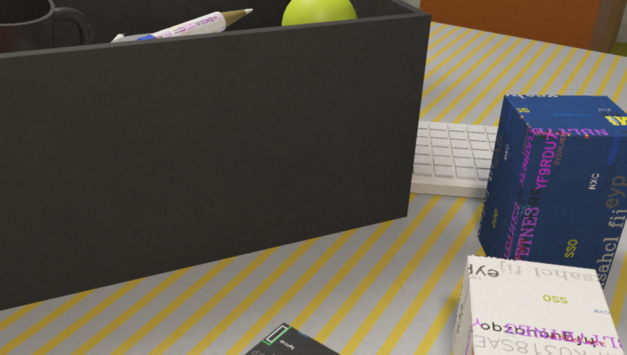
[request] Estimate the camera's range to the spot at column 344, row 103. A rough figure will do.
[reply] Roughly 18 inches
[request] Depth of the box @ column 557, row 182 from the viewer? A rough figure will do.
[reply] Roughly 17 inches
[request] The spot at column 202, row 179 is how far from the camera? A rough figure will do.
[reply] Roughly 18 inches
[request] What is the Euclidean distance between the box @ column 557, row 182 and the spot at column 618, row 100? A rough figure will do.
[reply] Roughly 17 inches
